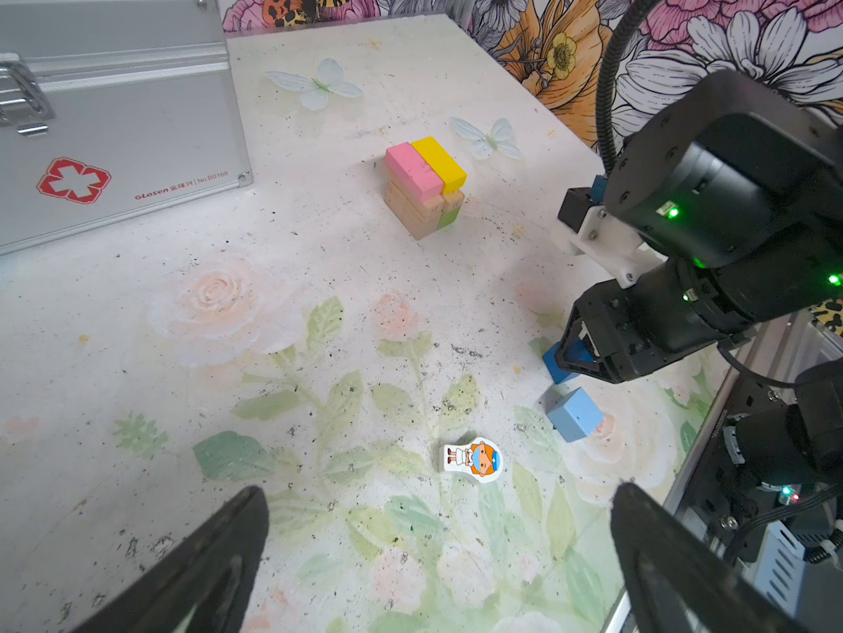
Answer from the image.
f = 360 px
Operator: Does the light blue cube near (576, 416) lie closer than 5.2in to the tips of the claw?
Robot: No
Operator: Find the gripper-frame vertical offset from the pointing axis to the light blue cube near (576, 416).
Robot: 5.2in down
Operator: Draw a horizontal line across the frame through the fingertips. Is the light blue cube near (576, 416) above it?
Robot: Yes
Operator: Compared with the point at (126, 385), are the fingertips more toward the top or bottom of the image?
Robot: Bottom
